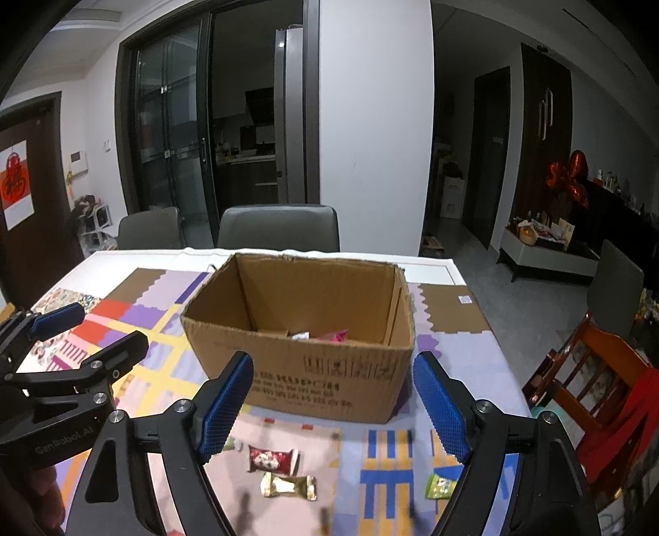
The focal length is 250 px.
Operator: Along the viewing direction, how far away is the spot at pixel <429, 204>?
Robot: It's about 3.241 meters away.
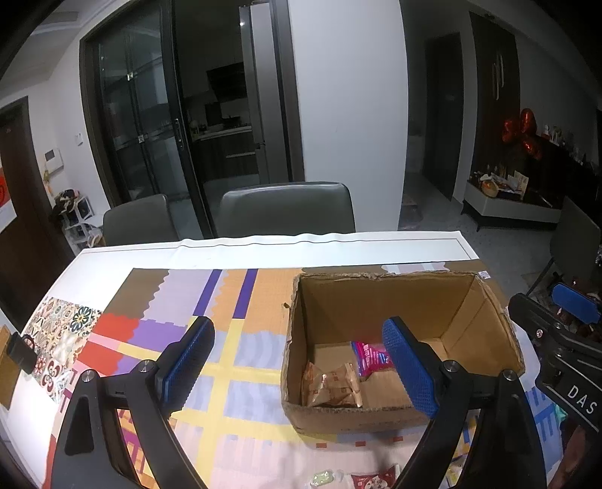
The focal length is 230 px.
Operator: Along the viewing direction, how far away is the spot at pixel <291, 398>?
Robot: It's about 0.165 meters away.
